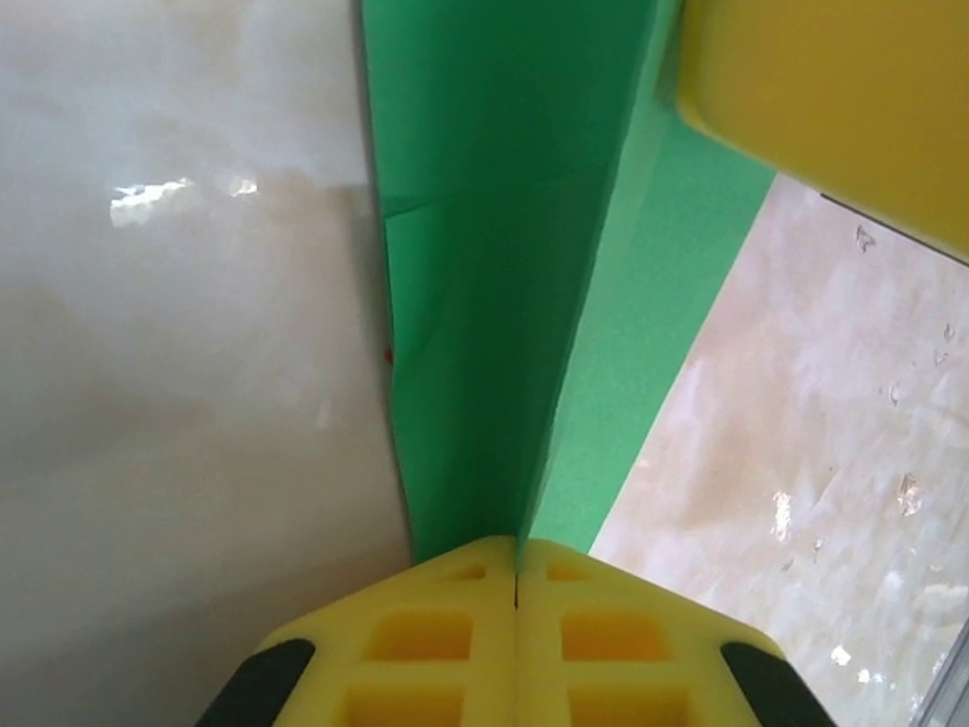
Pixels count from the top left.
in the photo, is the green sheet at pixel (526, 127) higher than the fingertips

Yes.

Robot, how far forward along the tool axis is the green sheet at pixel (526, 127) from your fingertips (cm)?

Still 1.7 centimeters.

